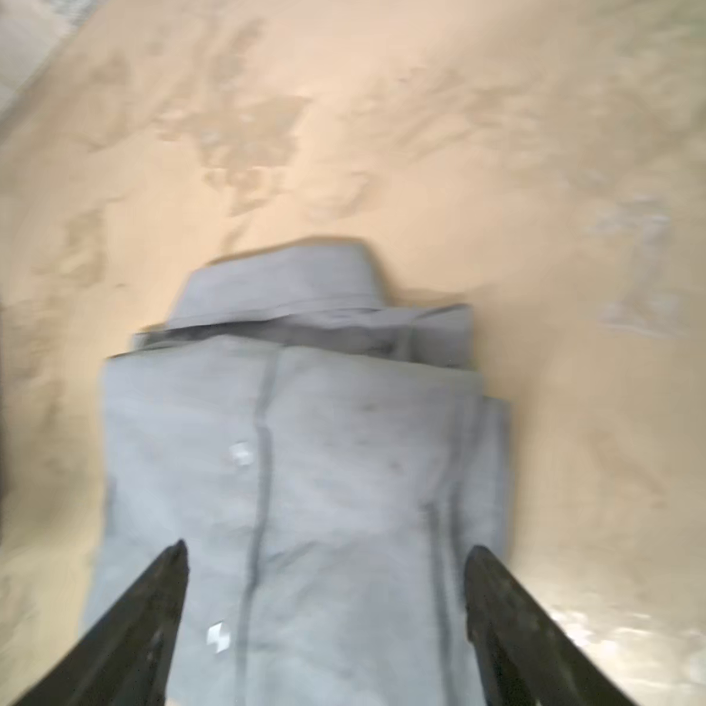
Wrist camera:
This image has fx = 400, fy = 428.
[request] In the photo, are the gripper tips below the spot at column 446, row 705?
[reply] No.
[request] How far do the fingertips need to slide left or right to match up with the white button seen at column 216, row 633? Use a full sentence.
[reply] To be in line with the white button seen at column 216, row 633, the fingertips should slide 5.7cm left.
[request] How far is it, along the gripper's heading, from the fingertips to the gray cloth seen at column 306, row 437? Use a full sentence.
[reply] Ignoring sideways offset, the gray cloth seen at column 306, row 437 is ahead of the fingertips along the tool axis by 9.1cm.
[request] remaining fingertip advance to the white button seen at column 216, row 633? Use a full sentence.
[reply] The fingertips would come level with the white button seen at column 216, row 633 after a forward move of 6.5cm.
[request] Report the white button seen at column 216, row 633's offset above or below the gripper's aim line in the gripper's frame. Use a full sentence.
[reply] Viewed through the wrist-mounted camera, the white button seen at column 216, row 633 is displaced vertically from the gripper's boresight by 13.7cm down.
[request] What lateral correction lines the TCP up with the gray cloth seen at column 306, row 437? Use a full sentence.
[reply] Lining my fingers up with the gray cloth seen at column 306, row 437 takes a sideways move of 0.7cm left.
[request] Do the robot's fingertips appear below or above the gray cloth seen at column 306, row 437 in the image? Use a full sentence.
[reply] In the image, the robot's fingertips are below the gray cloth seen at column 306, row 437.
